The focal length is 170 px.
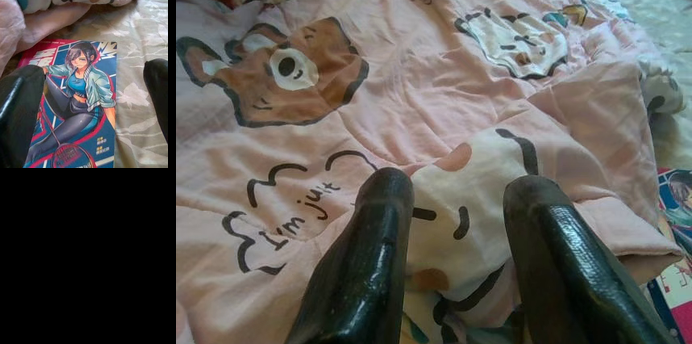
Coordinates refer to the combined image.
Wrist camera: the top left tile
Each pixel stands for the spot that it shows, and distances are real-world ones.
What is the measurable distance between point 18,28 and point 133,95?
17.7cm

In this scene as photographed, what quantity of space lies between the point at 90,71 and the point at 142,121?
10.0 centimetres

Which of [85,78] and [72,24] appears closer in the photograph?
[85,78]

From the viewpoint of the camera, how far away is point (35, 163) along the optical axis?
0.583 feet

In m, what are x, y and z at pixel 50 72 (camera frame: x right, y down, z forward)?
(-0.047, -0.015, 0.244)

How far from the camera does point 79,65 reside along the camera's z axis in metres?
0.253

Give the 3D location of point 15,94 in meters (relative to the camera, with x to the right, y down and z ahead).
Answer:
(-0.025, 0.004, 0.065)

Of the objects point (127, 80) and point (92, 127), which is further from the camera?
point (127, 80)

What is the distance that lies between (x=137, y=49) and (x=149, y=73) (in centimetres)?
21.6

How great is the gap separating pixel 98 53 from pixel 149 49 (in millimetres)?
98

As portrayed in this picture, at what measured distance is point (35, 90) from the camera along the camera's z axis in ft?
0.276

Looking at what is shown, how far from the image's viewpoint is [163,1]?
1.297 ft

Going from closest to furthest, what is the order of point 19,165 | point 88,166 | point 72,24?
point 19,165
point 88,166
point 72,24

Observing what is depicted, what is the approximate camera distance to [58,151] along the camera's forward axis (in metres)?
0.184

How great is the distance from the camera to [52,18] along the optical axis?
0.923ft

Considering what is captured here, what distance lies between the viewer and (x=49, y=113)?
0.685 ft

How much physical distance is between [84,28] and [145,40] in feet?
0.367

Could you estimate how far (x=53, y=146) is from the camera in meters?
0.188

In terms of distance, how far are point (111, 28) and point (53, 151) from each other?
241mm

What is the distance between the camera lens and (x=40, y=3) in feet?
0.888

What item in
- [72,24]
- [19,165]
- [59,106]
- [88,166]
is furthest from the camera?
[72,24]

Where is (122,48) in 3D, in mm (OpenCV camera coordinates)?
(66, -61, 293)

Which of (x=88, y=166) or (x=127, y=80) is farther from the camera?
(x=127, y=80)
